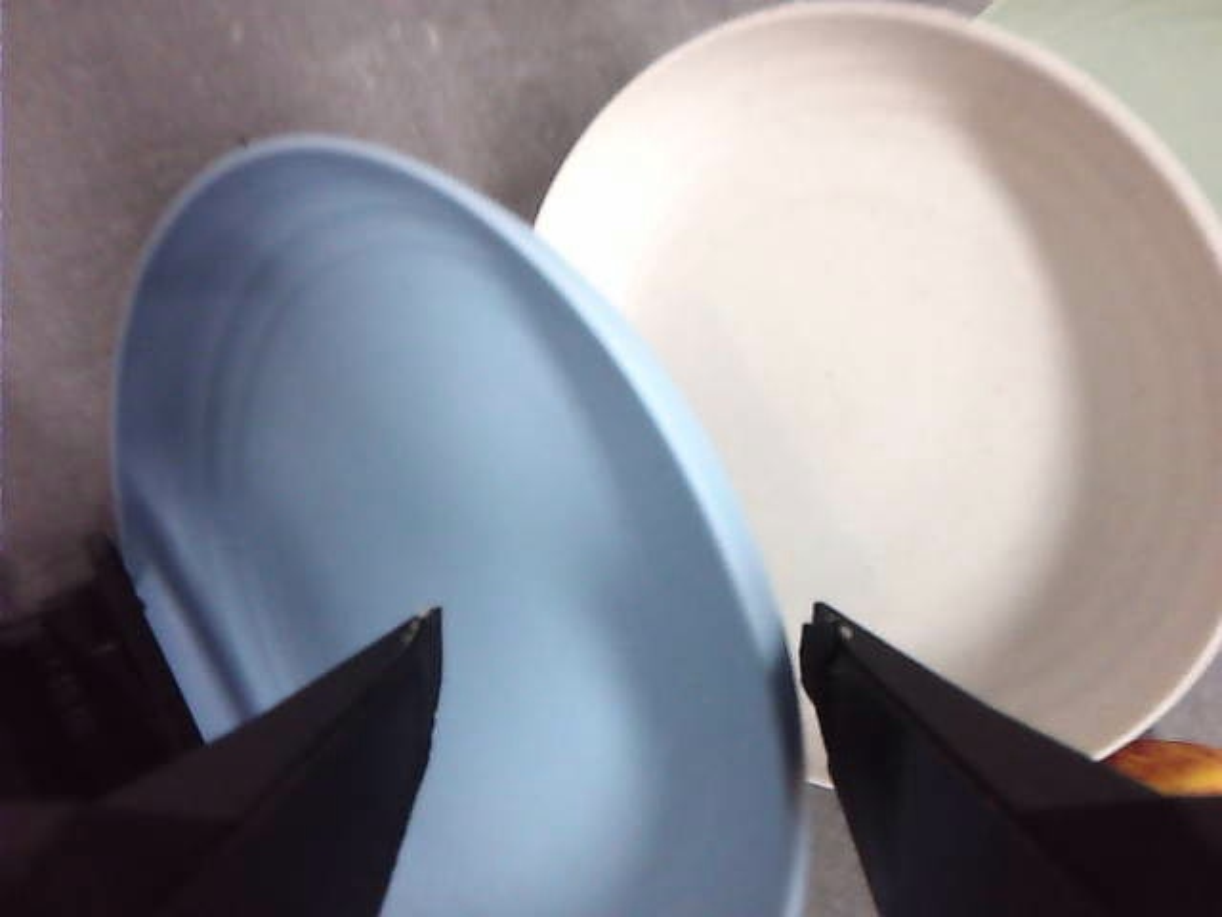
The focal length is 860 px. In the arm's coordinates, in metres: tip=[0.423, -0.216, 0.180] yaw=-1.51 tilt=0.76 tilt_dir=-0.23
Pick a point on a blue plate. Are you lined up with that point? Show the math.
Blue plate: pixel (384, 415)
Spot straight below the gripper: (565, 673)
Error right in the picture ≈ -0.040 m
Error up in the picture ≈ 0.055 m
Picture right, in the arm's axes = (cos(yaw), sin(yaw)) = (cos(-1.51), sin(-1.51)) = (0.061, -0.998)
Picture up, in the arm's axes = (-sin(yaw), cos(yaw)) = (0.998, 0.061)
Move = error right * picture right + error up * picture up = -0.040 * (0.061, -0.998) + 0.055 * (0.998, 0.061) = (0.052, 0.043) m
Goal = tip + move = (0.423, -0.216) + (0.052, 0.043) = (0.475, -0.173) m
Length of the move = sqrt(0.052^2 + 0.043^2) = 0.067 m
Lined up (within 0.02 m)? 0.067 >= 0.02, so no
